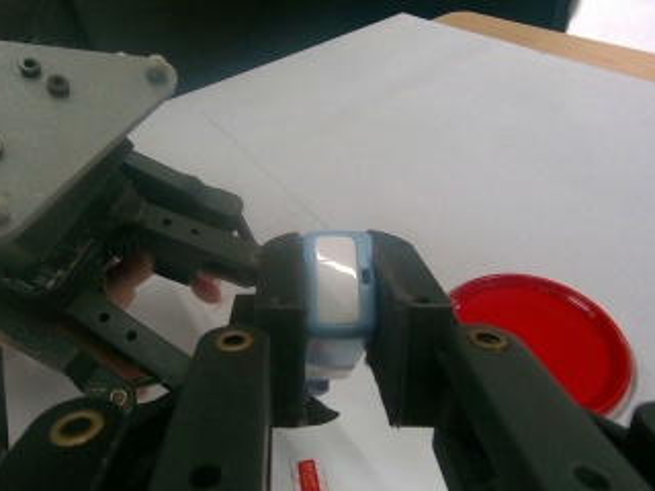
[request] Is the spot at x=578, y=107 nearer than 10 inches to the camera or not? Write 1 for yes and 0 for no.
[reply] 0
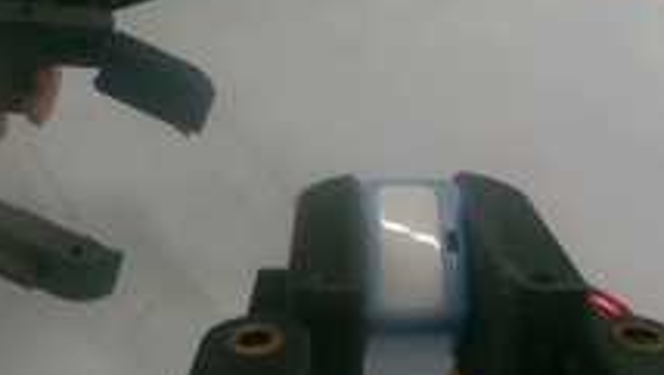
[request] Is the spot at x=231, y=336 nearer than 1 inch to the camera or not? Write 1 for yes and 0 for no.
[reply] 0
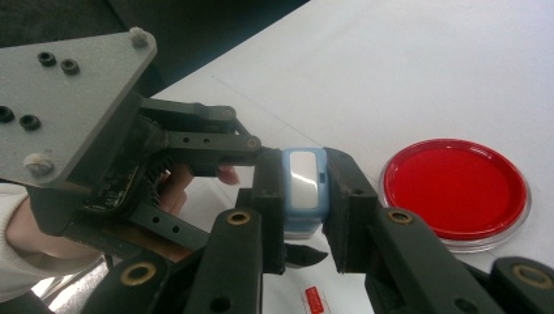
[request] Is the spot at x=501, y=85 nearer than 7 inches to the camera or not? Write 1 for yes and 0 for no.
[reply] 0
